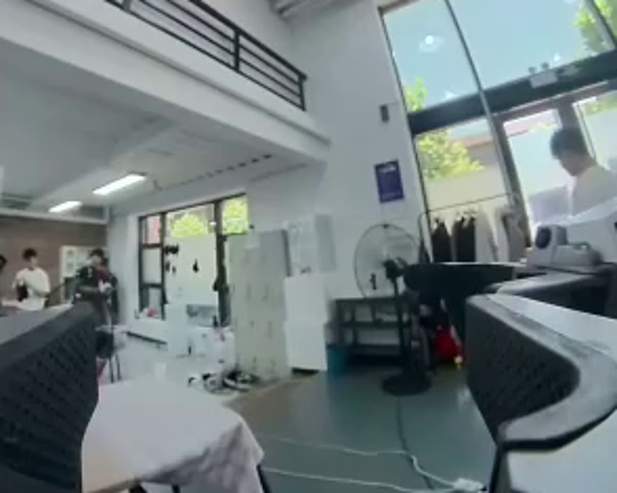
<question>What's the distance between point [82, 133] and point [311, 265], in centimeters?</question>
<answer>316.0 centimeters</answer>
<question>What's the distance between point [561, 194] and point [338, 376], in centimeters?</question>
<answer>323.9 centimeters</answer>
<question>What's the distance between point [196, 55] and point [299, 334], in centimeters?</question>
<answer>323.1 centimeters</answer>
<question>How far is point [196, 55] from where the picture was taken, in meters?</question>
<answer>2.168 meters</answer>
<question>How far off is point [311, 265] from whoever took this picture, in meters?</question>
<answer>4.100 meters</answer>
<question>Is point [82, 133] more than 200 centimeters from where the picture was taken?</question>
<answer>yes</answer>
